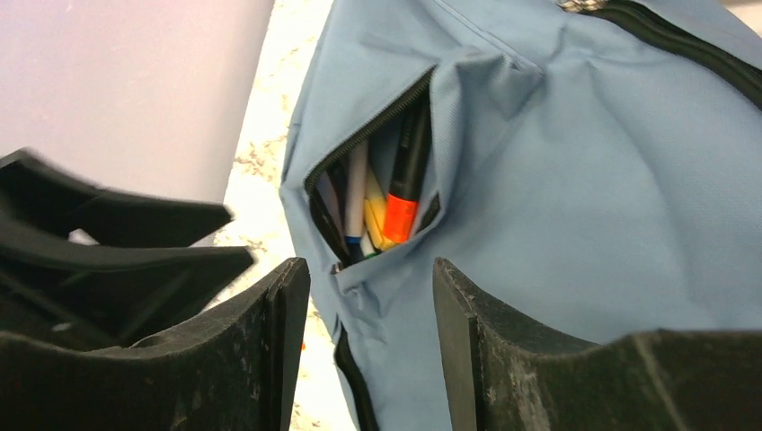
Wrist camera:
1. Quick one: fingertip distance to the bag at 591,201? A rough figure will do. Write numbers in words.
twelve centimetres
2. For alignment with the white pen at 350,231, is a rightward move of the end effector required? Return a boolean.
false
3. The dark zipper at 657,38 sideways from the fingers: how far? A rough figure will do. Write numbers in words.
right by twelve centimetres
